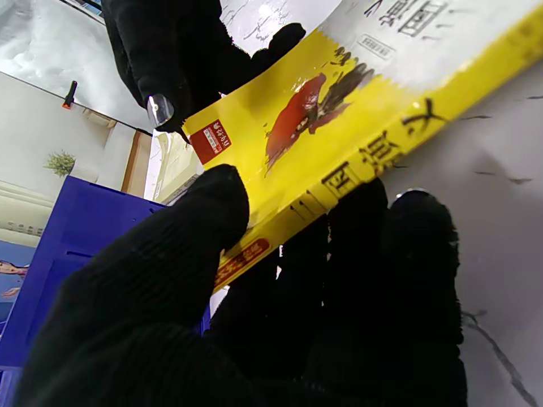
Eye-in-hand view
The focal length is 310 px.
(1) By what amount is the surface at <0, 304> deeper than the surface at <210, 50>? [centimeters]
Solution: 7.8 cm
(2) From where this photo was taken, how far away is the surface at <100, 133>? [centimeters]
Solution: 101.4 cm
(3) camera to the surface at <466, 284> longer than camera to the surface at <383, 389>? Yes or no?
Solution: yes
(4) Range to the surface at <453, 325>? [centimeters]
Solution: 7.8 cm
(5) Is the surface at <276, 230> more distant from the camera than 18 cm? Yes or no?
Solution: no
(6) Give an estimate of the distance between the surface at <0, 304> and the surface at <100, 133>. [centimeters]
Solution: 85.4 cm
